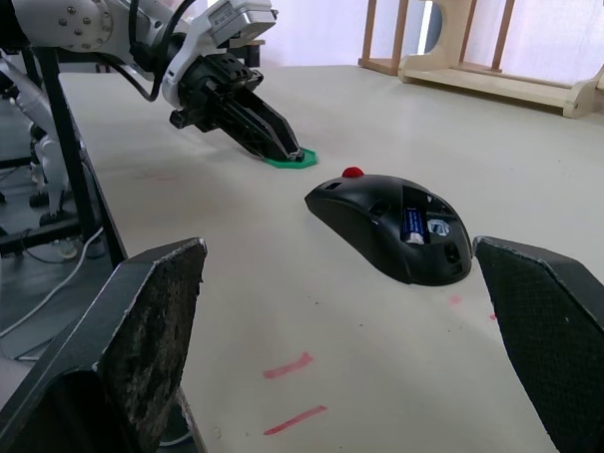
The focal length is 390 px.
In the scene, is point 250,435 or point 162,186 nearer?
point 250,435

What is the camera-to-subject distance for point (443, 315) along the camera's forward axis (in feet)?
0.59

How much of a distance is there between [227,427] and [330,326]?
0.06 meters

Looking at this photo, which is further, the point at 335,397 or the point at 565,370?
the point at 335,397

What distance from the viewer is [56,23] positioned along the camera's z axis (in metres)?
0.31

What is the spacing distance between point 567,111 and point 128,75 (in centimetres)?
60.3

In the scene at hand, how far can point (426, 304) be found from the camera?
18.7 centimetres

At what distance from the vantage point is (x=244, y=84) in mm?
330

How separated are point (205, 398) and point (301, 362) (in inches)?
1.45

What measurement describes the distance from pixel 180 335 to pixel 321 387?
0.242 ft

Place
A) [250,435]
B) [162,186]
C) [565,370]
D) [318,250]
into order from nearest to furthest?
[565,370] → [250,435] → [318,250] → [162,186]

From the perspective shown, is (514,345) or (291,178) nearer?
(514,345)

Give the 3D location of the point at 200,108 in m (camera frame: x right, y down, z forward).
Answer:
(-0.083, -0.096, 0.319)

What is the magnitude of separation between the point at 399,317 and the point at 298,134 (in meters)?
0.28

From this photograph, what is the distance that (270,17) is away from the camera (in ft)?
0.98

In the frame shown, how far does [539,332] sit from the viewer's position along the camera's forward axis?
2.95 inches

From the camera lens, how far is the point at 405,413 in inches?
5.23

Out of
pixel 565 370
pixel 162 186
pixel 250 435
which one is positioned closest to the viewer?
pixel 565 370

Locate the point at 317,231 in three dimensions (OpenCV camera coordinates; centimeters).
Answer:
(1.0, 0.3, 24.4)

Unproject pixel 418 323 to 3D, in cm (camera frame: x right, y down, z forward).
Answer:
(5.2, 4.3, 17.4)

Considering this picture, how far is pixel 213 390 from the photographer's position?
0.14 metres

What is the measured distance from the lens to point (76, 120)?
16.90 inches

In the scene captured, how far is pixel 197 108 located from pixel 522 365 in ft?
0.98
